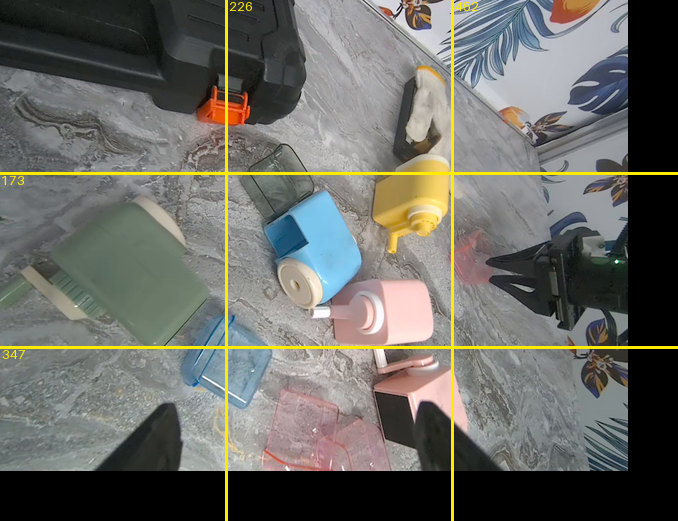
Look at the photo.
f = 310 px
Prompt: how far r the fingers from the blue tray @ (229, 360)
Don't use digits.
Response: Six inches.

